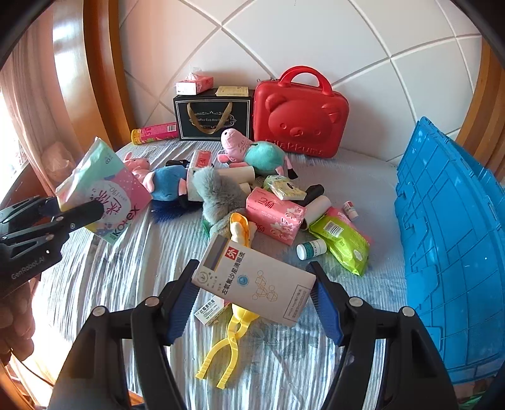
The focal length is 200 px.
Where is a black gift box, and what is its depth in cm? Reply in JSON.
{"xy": [213, 117], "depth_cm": 60.5}
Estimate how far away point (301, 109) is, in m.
0.497
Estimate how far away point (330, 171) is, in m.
0.610
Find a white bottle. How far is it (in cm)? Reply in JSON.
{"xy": [311, 248], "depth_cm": 38.8}
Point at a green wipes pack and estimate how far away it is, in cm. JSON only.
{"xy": [343, 243], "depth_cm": 38.4}
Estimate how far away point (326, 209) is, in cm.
45.6
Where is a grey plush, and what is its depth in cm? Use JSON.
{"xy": [217, 195], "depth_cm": 37.7}
